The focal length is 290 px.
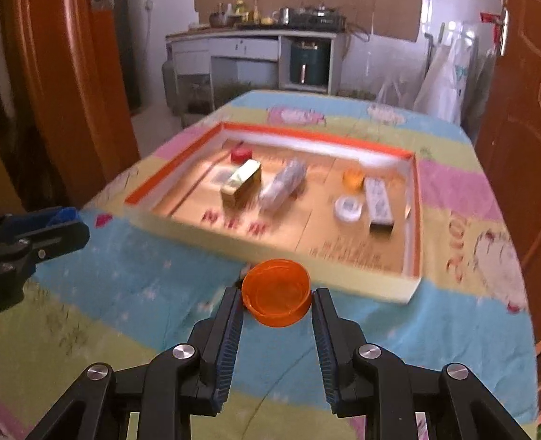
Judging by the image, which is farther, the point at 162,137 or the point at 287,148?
the point at 162,137

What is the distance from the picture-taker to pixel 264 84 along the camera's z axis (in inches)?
77.76

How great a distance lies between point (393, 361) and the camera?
71 millimetres

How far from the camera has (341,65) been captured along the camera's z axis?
72.22 inches

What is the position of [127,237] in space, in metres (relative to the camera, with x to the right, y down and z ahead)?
(-0.156, 0.019, 0.290)

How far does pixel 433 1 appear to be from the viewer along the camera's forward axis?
4.409ft

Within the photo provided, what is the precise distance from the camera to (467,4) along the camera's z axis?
1238mm

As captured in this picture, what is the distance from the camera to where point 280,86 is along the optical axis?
174.6cm

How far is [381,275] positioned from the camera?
0.208m

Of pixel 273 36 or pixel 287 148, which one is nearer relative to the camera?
pixel 287 148

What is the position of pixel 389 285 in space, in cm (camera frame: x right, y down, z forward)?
(9.3, 5.2, 21.2)

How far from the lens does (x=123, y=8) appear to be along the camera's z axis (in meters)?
1.946

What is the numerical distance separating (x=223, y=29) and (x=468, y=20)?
5.584ft

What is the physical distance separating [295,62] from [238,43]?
0.382m

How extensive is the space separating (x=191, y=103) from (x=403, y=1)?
1.770 m

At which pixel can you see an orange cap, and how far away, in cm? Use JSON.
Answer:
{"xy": [276, 291], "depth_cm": 12.5}

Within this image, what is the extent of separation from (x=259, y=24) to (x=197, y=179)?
65.06 inches

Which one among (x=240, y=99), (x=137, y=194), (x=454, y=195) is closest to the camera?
(x=137, y=194)
